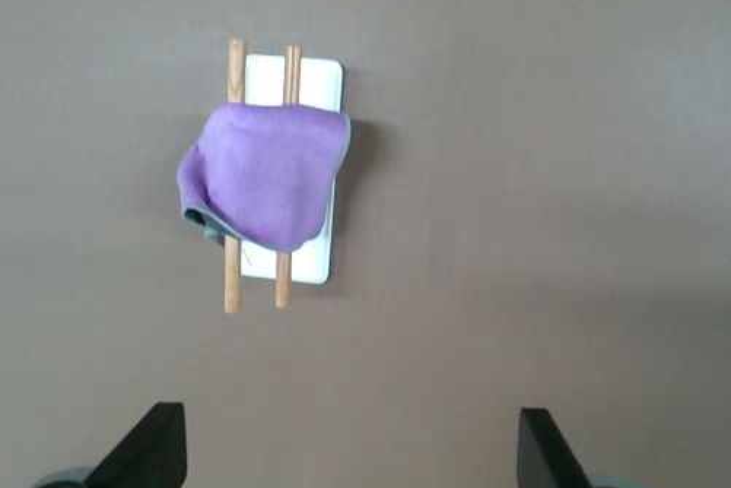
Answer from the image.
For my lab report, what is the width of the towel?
I'd estimate 13.8 cm.
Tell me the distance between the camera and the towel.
That's 49.5 cm.
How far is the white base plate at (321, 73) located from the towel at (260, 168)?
It's about 15.3 cm.
